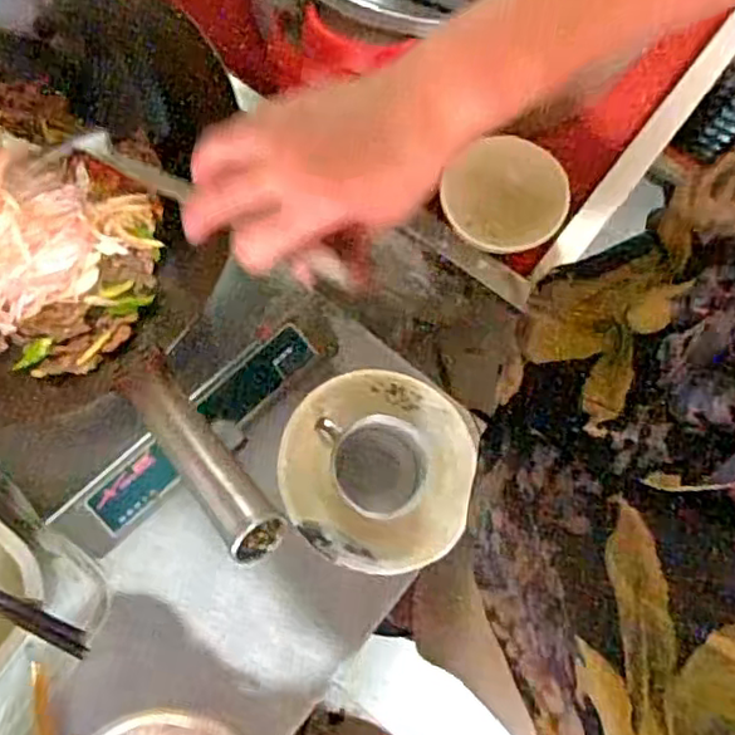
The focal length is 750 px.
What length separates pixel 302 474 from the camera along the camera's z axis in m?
0.690

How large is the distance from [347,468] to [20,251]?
0.334m

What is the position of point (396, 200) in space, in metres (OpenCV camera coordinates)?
(0.014, -0.092, 0.402)

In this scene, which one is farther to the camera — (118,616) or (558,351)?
(118,616)

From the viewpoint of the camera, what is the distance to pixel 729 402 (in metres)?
0.258

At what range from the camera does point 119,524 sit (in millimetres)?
670

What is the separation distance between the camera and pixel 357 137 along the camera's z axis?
0.388 meters

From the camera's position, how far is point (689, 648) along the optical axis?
249 mm

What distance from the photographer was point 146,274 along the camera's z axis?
577mm

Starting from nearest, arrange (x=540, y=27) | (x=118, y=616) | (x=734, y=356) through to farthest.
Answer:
1. (x=734, y=356)
2. (x=540, y=27)
3. (x=118, y=616)

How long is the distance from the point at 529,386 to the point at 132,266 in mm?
340

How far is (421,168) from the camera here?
397mm

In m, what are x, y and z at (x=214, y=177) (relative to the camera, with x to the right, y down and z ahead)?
(-0.087, -0.108, 0.403)

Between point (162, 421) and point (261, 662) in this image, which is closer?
point (162, 421)

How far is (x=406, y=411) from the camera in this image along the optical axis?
706mm

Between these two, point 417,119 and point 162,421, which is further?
point 162,421

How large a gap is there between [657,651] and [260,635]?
0.519m

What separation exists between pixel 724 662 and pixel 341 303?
1.843ft

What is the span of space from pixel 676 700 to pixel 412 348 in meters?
0.549

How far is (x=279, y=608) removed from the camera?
0.727 m

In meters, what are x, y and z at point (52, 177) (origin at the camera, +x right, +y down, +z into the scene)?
(-0.261, -0.158, 0.576)

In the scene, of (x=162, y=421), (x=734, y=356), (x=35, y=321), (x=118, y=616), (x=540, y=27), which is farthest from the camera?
(x=118, y=616)

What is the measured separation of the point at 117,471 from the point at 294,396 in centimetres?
17.8
